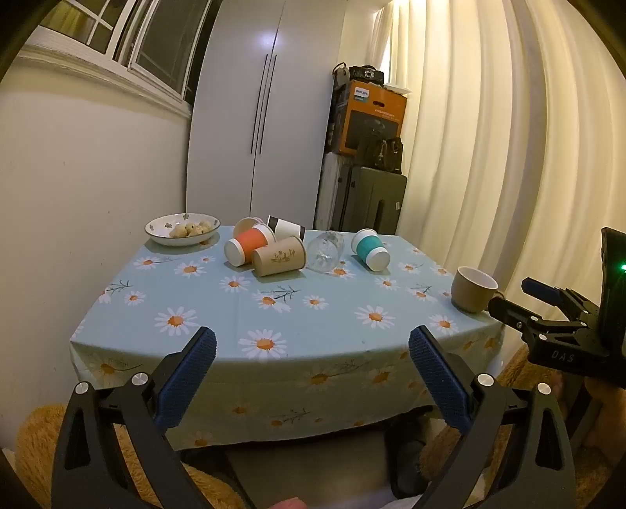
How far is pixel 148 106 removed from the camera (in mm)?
741

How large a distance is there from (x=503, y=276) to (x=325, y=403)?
913mm

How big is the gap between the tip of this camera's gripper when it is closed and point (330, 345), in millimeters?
199

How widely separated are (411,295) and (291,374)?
11.92 inches

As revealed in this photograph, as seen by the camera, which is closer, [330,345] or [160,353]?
[160,353]

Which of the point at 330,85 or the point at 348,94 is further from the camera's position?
the point at 330,85

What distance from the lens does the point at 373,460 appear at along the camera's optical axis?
473 millimetres

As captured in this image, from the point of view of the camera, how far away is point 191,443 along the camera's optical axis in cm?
30.0

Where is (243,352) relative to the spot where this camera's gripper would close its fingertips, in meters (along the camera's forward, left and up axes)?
(0.143, 0.086, -0.077)

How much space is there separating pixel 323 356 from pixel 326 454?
43.8 cm

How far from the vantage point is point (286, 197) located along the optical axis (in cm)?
181.8

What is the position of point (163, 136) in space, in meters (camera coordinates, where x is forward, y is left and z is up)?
(1.024, 0.842, 0.700)

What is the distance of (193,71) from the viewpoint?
1.177 meters

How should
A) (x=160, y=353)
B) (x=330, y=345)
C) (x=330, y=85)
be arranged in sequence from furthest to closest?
(x=330, y=85)
(x=330, y=345)
(x=160, y=353)

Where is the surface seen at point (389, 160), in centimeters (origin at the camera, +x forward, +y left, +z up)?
(136.7, -47.3, 62.8)

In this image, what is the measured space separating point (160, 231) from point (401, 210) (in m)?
1.391

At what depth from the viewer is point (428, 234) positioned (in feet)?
4.321

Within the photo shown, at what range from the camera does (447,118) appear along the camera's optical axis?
3.430 ft

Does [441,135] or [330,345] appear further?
[441,135]

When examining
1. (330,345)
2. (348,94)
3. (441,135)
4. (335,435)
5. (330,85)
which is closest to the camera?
(330,345)

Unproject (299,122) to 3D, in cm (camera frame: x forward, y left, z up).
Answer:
(158.0, 10.8, 102.9)

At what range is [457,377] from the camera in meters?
0.068

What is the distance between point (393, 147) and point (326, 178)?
22.77 inches

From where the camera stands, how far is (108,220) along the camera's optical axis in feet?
2.084

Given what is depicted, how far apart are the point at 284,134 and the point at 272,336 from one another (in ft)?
5.448

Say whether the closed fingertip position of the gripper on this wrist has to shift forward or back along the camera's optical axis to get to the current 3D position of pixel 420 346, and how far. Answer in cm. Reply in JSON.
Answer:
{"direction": "back", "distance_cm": 3.2}

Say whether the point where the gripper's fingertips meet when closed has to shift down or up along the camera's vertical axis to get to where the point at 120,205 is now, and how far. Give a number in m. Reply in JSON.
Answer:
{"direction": "up", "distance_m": 0.257}
